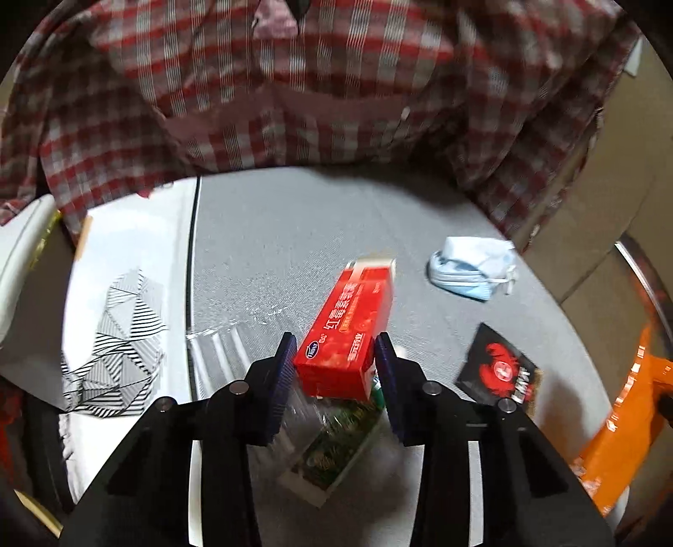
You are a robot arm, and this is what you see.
I need to know which of the spot at pixel (560, 298) and the spot at pixel (196, 475) is farther from the camera. -> The more distant is the spot at pixel (560, 298).
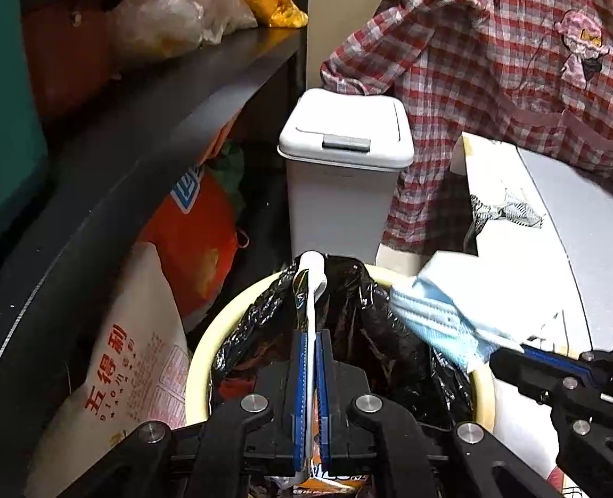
I need to know which of the spot at pixel (571, 406) and the spot at pixel (52, 276) is farther from the camera. -> The more distant is the spot at pixel (52, 276).
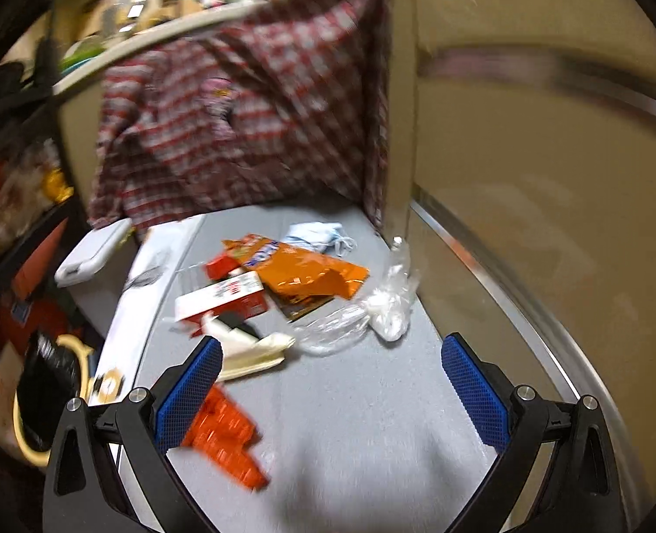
I need to know which of the spot at pixel (499, 344) and the spot at pixel (214, 173) is farther from the camera. -> The more distant is the spot at pixel (214, 173).
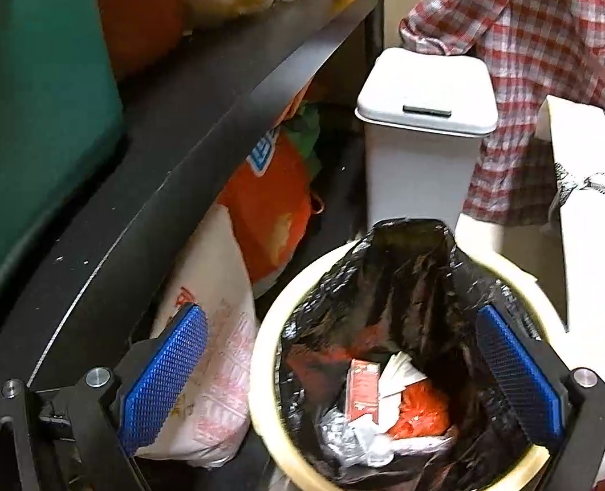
I need to know which of the spot at pixel (225, 478) and the spot at pixel (429, 207) is farther from the camera. -> The more distant is the spot at pixel (429, 207).
